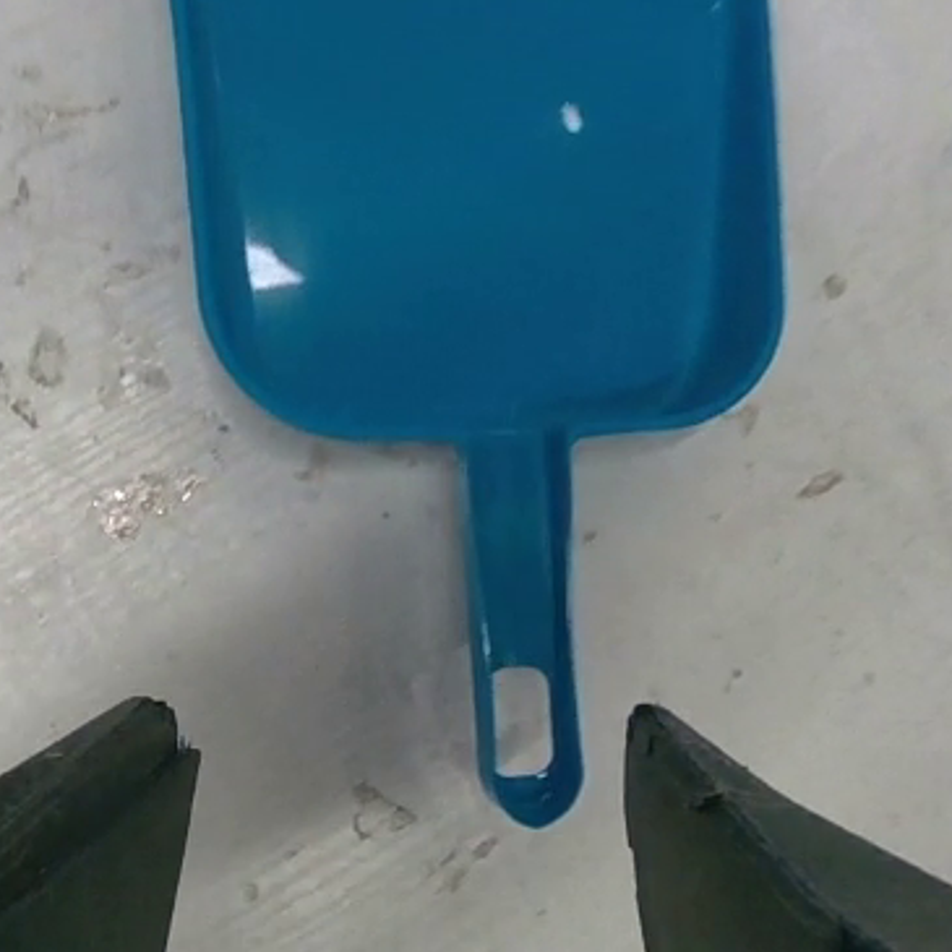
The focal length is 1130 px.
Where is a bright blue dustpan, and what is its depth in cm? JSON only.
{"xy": [486, 178], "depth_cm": 23.5}
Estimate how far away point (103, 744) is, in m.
0.120
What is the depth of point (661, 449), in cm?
24.6
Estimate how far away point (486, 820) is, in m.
0.241
